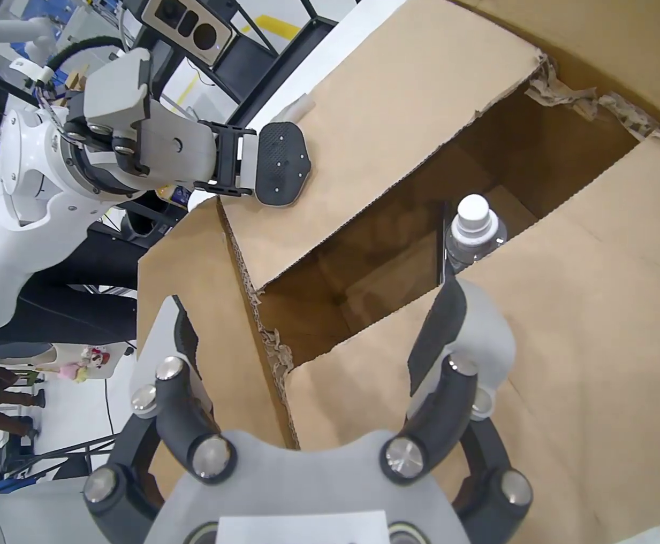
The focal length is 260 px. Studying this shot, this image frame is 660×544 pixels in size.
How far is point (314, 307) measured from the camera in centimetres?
27.1

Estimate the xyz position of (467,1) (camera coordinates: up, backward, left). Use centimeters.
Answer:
(17.1, -14.9, -8.7)

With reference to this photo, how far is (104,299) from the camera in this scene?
0.74m

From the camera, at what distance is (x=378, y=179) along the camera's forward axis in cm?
16.5

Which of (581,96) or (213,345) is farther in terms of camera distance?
(213,345)

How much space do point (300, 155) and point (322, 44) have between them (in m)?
0.46

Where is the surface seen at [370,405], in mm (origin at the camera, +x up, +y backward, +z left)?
(-70, -135, -20)

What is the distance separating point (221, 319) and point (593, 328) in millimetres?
211

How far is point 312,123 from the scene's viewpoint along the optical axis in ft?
0.68

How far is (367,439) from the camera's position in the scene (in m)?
0.06

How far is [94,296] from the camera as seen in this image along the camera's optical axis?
2.364 feet

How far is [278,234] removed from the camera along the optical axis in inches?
7.86

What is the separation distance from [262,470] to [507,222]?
0.937ft

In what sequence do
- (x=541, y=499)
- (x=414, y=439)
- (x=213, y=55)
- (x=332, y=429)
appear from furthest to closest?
(x=213, y=55) > (x=332, y=429) > (x=541, y=499) > (x=414, y=439)

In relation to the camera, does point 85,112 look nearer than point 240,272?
Yes

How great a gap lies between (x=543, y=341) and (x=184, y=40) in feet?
0.94

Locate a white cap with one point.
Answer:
(476,217)

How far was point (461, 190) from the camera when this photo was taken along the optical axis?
270mm
